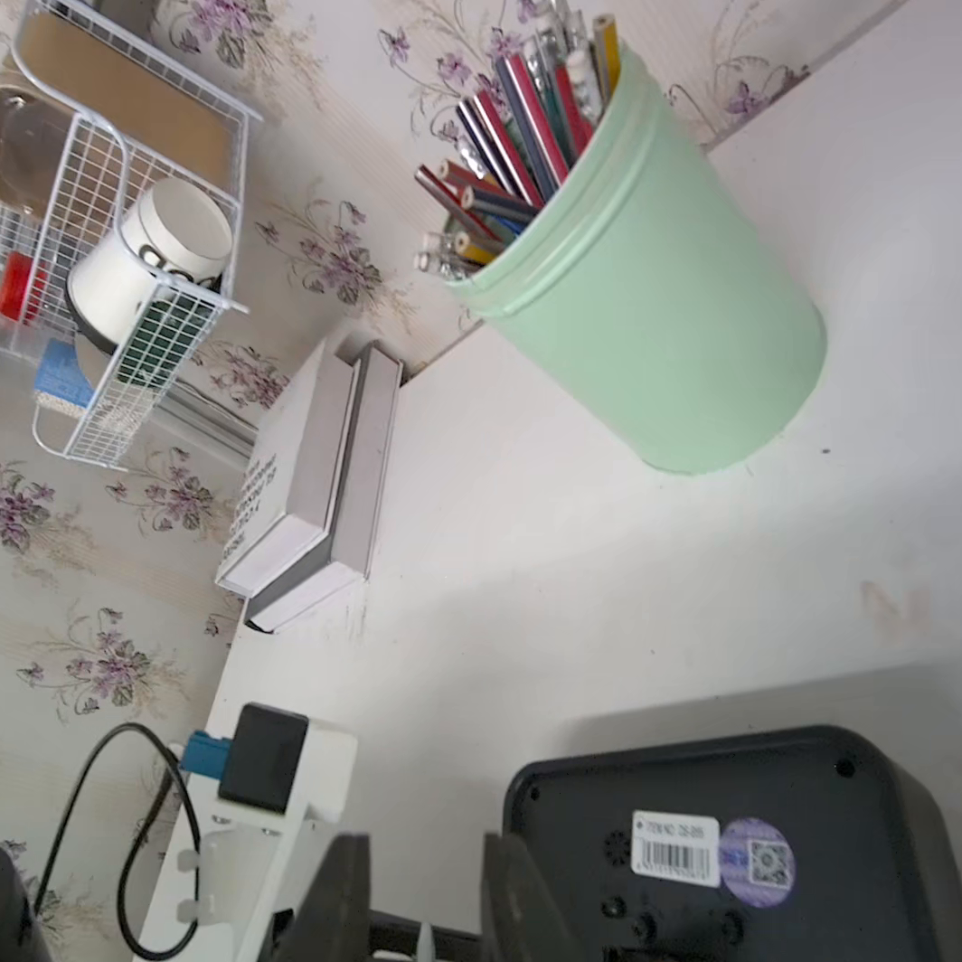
(1) Measure longest side of the white barcode label.
A. 4.5 centimetres
B. 2.9 centimetres
C. 7.0 centimetres
Solution: B. 2.9 centimetres
(2) For this image, determine the depth of the white barcode label.
A. 21.1 centimetres
B. 13.2 centimetres
Solution: A. 21.1 centimetres
